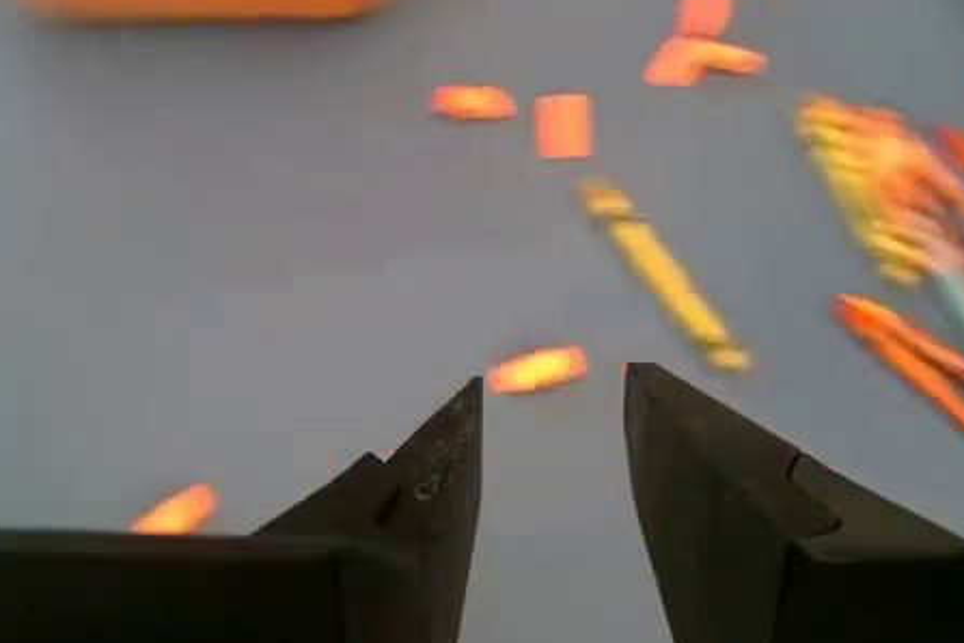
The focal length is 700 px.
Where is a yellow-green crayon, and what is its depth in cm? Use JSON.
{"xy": [660, 277], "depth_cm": 27.1}
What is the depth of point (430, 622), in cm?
6.3
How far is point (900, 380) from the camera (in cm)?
28.1
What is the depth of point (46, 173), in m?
0.231
